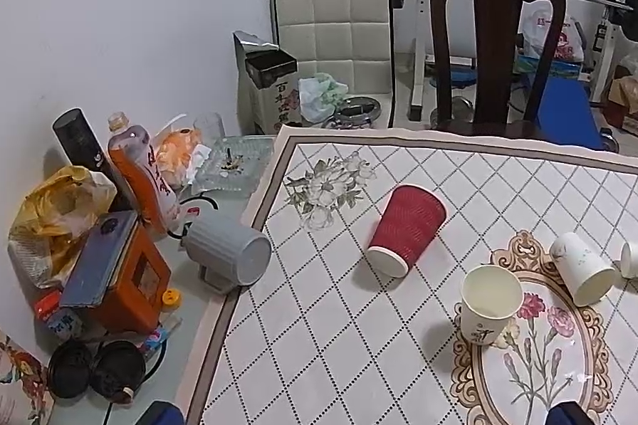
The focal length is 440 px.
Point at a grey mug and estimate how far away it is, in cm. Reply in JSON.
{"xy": [226, 250], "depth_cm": 54.7}
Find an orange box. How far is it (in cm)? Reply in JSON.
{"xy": [124, 278], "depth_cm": 49.3}
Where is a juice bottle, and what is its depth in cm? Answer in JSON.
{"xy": [139, 171], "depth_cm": 56.6}
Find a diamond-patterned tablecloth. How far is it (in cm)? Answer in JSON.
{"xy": [359, 399], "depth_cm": 49.2}
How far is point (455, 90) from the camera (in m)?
2.132
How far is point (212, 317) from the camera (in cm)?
56.9
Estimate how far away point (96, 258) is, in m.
0.484
